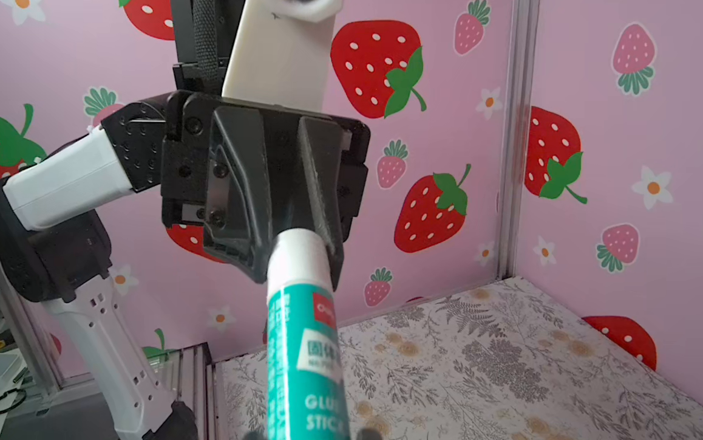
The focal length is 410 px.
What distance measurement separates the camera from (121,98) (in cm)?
63.0

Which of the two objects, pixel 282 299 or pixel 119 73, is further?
pixel 119 73

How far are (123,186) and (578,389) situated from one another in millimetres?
717

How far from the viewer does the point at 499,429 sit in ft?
2.067

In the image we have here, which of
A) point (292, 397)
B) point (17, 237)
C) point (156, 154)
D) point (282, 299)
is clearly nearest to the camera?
point (292, 397)

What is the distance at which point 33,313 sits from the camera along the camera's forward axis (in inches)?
26.91

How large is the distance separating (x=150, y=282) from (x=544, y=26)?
0.867 metres

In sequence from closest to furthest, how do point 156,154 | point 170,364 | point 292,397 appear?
1. point 292,397
2. point 156,154
3. point 170,364

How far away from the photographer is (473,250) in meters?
0.993

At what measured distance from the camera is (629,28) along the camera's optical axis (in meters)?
0.664

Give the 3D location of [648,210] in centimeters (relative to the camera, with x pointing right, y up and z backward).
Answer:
(45.7, 1.3, -68.9)

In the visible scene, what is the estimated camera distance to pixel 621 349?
2.516 feet

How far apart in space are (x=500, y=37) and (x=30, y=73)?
0.824 metres

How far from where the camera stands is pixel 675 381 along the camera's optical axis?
697 millimetres

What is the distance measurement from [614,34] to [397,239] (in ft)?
1.607

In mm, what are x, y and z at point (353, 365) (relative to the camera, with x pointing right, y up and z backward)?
(0, -250, -753)

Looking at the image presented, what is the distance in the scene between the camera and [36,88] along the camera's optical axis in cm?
58.4

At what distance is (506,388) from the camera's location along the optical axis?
0.697 m

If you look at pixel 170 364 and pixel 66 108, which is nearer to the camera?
pixel 66 108

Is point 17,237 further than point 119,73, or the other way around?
point 119,73

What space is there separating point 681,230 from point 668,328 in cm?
15.1

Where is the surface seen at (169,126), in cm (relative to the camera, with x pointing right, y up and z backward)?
(-9.0, 4.3, -19.2)

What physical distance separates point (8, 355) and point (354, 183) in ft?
3.219
